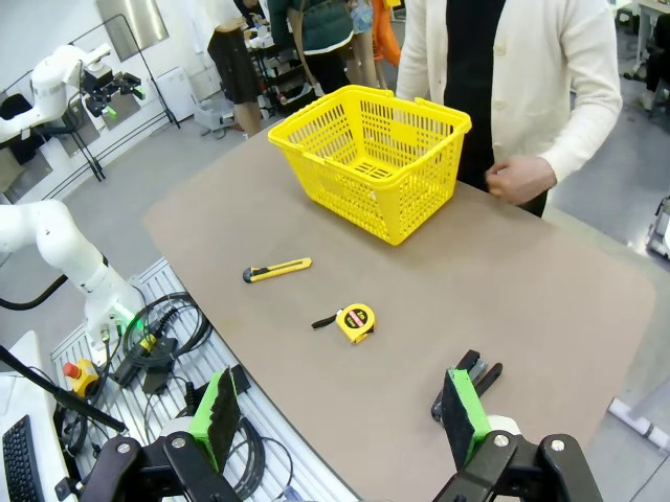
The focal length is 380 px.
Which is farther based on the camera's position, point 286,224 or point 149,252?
point 149,252

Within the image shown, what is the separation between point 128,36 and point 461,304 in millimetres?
4171

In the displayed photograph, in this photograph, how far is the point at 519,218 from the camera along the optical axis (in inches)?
27.35

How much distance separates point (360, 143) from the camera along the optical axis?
90.8cm

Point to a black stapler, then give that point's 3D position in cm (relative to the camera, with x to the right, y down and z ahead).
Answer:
(484, 370), at (21.7, 16.4, 50.9)

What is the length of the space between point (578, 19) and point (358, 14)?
192.4 centimetres

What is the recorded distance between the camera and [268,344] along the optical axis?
64.4 cm

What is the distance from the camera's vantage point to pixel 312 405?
551 mm

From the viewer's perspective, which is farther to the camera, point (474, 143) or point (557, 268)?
point (474, 143)

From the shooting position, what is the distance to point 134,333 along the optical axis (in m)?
0.898

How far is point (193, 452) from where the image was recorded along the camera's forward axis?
0.086m

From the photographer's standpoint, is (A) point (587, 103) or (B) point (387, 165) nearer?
(A) point (587, 103)

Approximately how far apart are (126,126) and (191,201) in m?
3.498

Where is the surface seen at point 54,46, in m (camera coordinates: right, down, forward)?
(-2.782, -2.108, 2.576)

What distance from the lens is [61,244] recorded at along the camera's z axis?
69.4 centimetres

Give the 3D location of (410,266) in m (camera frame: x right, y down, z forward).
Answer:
(0.138, 0.013, 0.685)

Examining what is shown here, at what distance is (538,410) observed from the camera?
1.498 ft

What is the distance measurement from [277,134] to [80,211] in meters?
3.418
